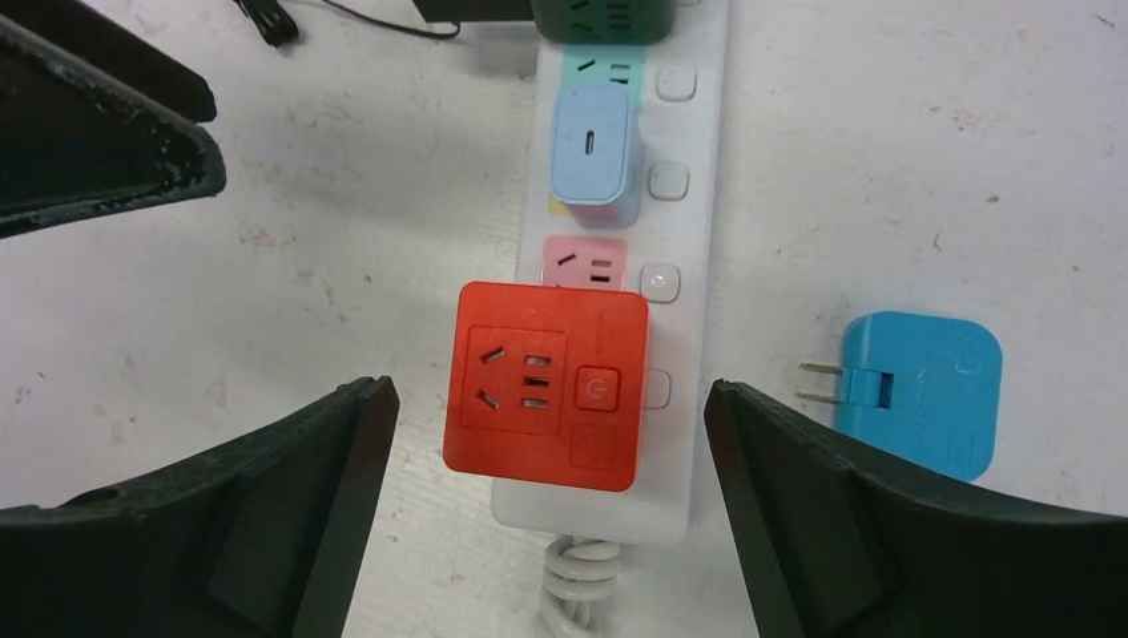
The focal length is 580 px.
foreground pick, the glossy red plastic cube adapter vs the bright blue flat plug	The glossy red plastic cube adapter.
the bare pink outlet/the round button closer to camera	The round button.
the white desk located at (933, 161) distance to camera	24.9 cm.
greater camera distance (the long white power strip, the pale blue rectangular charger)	The long white power strip.
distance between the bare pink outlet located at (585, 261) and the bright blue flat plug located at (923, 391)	14.3 cm.
